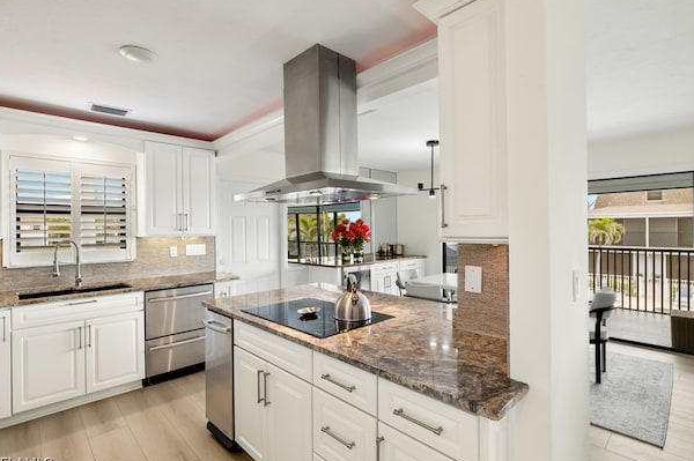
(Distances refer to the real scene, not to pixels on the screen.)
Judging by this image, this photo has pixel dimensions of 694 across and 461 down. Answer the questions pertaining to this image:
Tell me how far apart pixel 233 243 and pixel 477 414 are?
4163 mm

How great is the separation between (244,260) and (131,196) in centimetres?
164

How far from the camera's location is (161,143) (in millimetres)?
3808

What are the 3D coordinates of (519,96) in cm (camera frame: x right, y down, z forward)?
(63, -49, 133)

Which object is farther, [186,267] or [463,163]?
[186,267]

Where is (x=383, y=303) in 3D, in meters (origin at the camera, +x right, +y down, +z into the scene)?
(0.26, 0.52, 2.61)

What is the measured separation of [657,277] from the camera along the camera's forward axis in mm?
6083

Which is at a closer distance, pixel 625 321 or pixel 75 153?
pixel 75 153

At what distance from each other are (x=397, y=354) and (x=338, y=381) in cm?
29

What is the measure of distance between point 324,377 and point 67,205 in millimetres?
3142

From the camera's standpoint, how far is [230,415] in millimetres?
2358

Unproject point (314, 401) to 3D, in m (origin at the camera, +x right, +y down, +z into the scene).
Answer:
(-0.16, 0.82, 1.73)

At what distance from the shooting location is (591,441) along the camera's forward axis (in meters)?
2.57

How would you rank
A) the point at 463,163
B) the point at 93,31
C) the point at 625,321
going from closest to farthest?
the point at 463,163, the point at 93,31, the point at 625,321

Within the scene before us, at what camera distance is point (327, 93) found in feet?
7.56

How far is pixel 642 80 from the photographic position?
2.83m

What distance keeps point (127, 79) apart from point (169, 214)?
1546 millimetres

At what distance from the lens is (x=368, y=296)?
286 centimetres

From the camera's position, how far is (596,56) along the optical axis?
8.04 feet

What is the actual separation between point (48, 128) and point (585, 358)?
4.26 metres

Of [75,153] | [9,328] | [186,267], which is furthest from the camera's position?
[186,267]

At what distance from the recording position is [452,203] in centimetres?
159

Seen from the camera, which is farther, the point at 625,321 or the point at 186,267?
the point at 625,321
